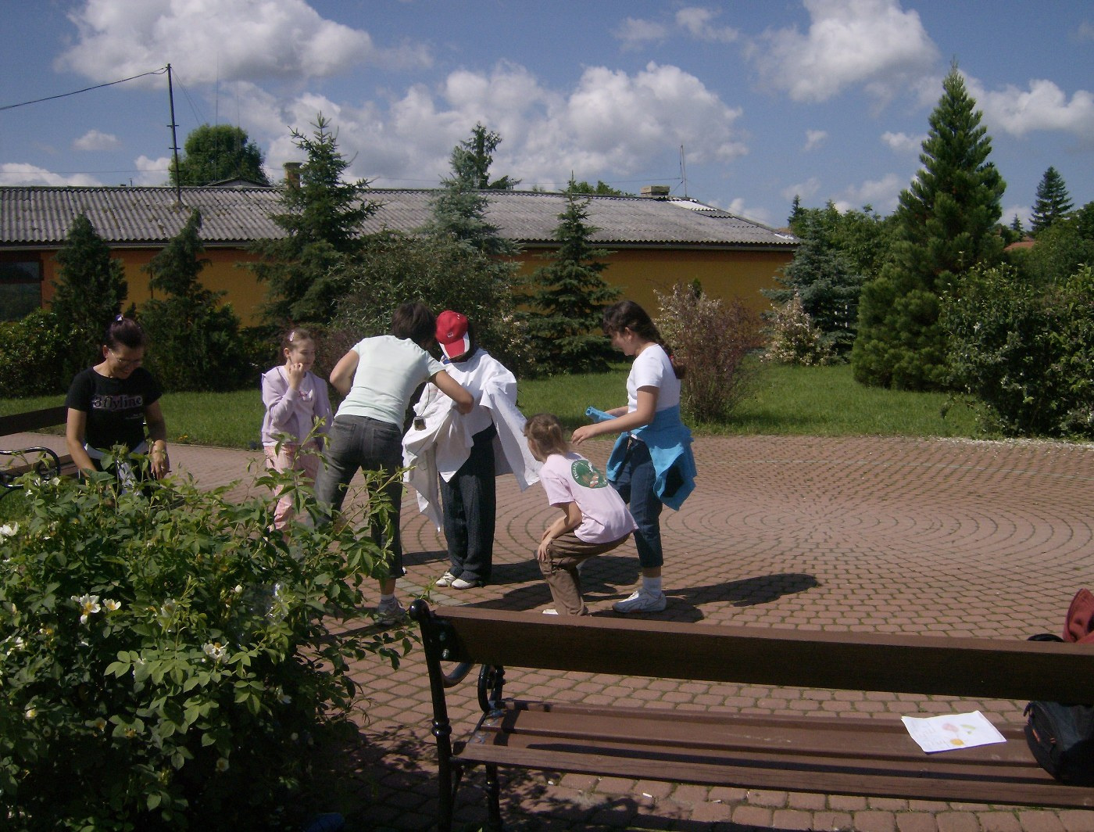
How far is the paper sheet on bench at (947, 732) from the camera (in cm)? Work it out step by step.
Edge pixels: (910, 735), (997, 729)
Real size ≈ 28.9 cm
Size in the image = √((997 − 910)² + (735 − 729)²) = 87 px
Focal length ≈ 960 px
Depth = focal length × real size ÷ size in the image = 960 × 28.9 ÷ 87 = 318.9 cm
